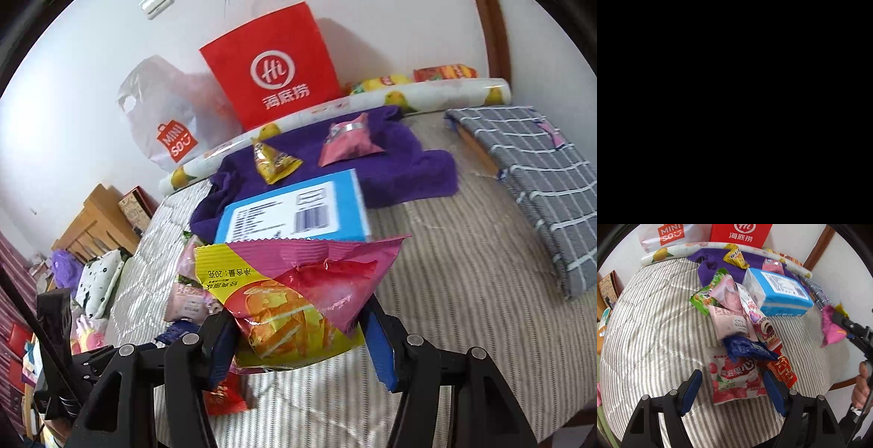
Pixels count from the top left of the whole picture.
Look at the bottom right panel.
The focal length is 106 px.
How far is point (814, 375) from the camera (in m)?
0.17
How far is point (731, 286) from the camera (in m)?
0.14
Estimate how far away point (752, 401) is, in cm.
12.9
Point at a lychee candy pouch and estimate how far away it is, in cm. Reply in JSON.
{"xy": [735, 379], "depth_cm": 11.7}
